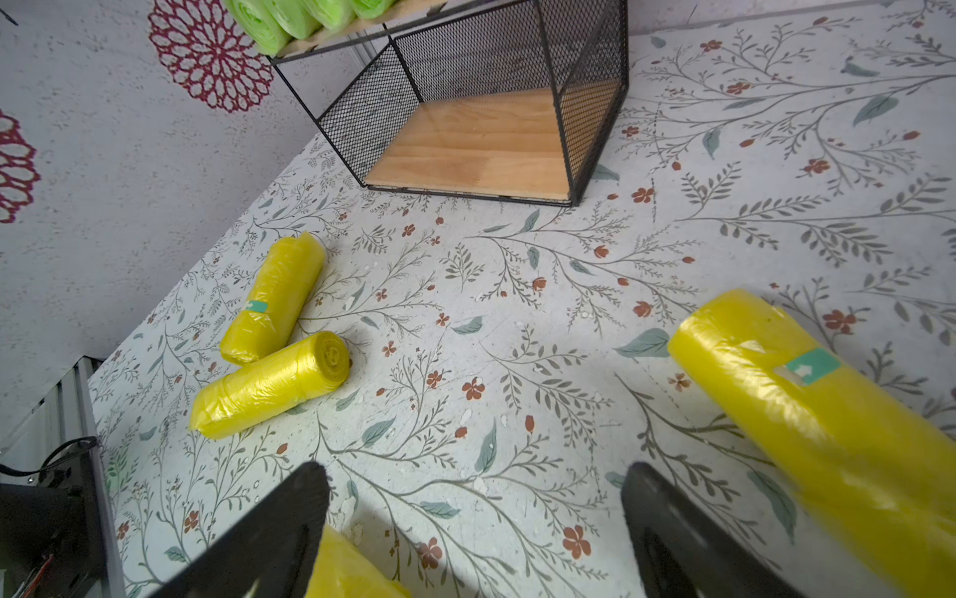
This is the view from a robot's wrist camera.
Pushing it toward the image centre, which direction does the yellow trash-bag roll at 260,329 go: left or right? Format: JSON
=> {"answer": "right"}
Measuring in pixels up from the bottom edge of the photo, is the yellow trash-bag roll at 260,329 at a greater height than the green roll at 277,36? Format: JSON
=> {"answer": "no"}
